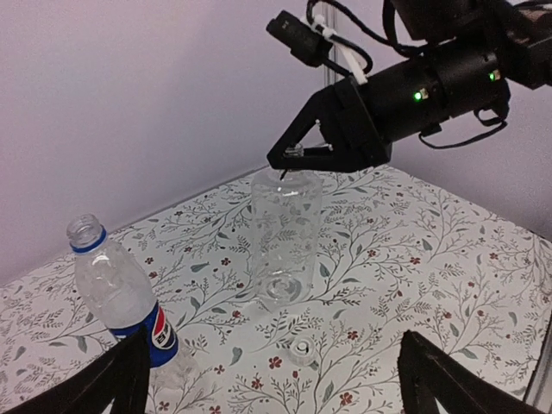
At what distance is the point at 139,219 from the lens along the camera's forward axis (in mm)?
620

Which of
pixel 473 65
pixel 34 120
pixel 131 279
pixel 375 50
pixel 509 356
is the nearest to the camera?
pixel 473 65

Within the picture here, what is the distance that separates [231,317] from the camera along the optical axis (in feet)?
1.248

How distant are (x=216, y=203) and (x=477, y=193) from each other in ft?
2.014

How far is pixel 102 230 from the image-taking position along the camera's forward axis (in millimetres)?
195

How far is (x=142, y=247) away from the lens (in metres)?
0.520

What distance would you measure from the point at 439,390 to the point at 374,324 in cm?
31.9

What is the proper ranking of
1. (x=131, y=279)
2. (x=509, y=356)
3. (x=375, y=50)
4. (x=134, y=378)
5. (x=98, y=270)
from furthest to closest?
1. (x=375, y=50)
2. (x=509, y=356)
3. (x=131, y=279)
4. (x=98, y=270)
5. (x=134, y=378)

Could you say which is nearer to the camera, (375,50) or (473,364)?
(473,364)

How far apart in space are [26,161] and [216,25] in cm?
48.0

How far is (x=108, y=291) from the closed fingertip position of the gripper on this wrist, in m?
0.163

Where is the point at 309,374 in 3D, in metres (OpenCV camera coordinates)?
(0.042, 0.200, 0.302)

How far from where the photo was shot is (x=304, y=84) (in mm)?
774

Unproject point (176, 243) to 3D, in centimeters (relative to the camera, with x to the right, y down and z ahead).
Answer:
(-17.9, 7.5, 52.4)

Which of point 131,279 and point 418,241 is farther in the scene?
point 418,241

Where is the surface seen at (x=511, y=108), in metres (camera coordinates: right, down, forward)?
(0.496, -0.197, 0.449)

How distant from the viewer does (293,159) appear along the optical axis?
0.246 metres

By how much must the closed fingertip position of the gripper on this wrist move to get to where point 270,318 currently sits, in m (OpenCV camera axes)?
(-0.004, 0.104, 0.282)

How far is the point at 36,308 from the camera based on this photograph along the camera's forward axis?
384 mm

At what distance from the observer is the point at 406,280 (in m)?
0.406

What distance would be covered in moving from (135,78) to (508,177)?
816 millimetres

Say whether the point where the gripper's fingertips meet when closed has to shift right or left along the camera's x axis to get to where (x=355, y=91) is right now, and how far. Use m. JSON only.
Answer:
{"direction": "right", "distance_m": 0.053}

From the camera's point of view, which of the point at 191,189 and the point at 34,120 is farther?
the point at 191,189

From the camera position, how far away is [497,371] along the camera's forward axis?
0.829 feet

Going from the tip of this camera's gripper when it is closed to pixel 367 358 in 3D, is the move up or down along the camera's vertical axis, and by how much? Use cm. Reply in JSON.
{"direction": "down", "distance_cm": 13.6}

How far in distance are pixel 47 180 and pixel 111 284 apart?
1.379 ft

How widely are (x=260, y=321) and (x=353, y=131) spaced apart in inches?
11.24
